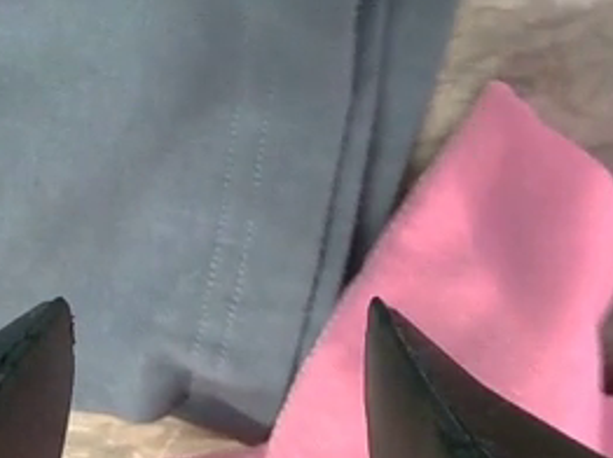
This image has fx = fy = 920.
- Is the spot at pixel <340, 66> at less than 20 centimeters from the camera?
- Yes
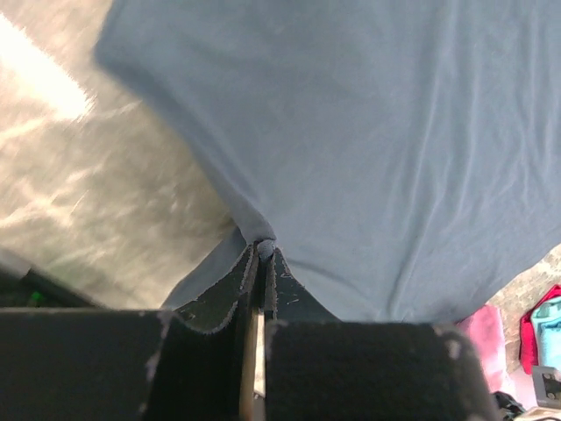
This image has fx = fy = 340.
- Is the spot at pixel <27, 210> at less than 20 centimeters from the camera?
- No
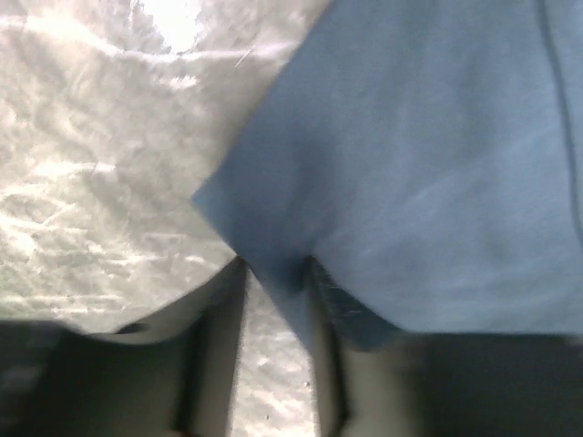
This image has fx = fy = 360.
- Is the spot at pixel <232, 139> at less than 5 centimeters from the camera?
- No
